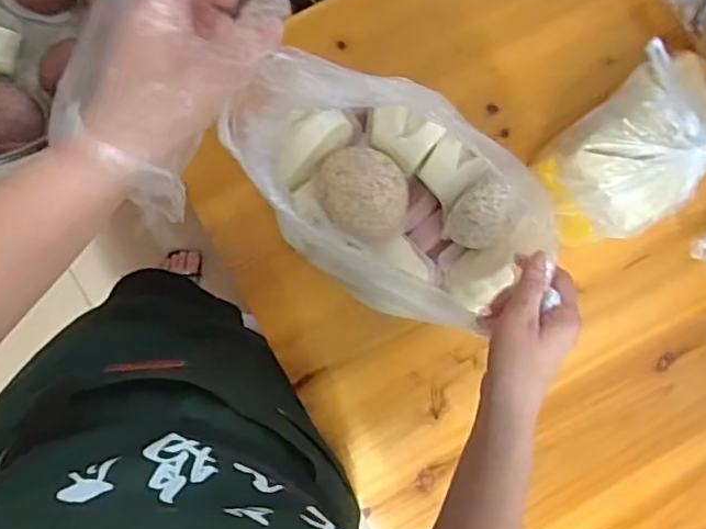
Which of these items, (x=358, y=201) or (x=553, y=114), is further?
(x=553, y=114)

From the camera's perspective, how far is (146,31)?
0.328 meters

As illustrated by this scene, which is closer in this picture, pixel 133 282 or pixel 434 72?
pixel 434 72

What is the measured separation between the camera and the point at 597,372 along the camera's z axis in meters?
0.687

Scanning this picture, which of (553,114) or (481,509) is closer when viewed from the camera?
(481,509)

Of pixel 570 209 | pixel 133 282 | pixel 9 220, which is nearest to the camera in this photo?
pixel 9 220

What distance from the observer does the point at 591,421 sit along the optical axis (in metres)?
0.693

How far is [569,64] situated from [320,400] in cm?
43.5

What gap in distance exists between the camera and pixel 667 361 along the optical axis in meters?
0.687

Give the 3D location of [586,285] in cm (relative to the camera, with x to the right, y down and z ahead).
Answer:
(25.6, 2.4, 67.0)

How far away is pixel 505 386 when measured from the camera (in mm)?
432

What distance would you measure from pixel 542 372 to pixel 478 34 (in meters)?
0.373

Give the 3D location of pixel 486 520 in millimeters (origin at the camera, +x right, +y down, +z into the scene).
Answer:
(92, 176, 418)

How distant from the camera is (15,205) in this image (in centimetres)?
31.9

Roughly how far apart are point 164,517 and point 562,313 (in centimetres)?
30.0

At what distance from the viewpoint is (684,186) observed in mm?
545

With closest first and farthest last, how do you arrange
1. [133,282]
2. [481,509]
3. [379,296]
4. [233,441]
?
1. [481,509]
2. [233,441]
3. [379,296]
4. [133,282]

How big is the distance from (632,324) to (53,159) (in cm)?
60.1

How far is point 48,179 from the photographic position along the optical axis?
1.045 feet

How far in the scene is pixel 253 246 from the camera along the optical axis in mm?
630

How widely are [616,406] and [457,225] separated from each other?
1.035 ft

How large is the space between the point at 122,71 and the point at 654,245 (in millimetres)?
569

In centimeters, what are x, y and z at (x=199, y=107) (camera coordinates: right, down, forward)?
(-8.3, -8.5, 33.8)
